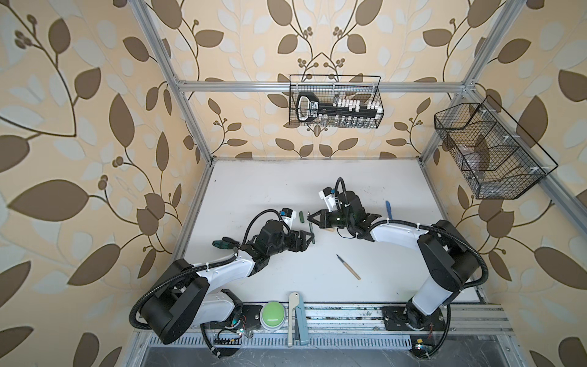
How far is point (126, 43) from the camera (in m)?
0.696
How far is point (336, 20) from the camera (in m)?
0.768
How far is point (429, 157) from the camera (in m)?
1.209
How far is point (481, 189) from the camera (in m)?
0.654
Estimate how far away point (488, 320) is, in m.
0.759
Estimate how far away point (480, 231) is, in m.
0.878
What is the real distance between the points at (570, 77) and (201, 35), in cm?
110.7
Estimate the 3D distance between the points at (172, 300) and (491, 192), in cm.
87.2
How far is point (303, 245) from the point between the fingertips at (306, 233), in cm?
9.8
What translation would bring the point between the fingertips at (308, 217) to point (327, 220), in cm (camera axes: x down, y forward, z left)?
-0.2, -8.4, -6.7
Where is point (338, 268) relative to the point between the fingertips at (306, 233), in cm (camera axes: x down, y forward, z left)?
13.6, 0.8, -12.1
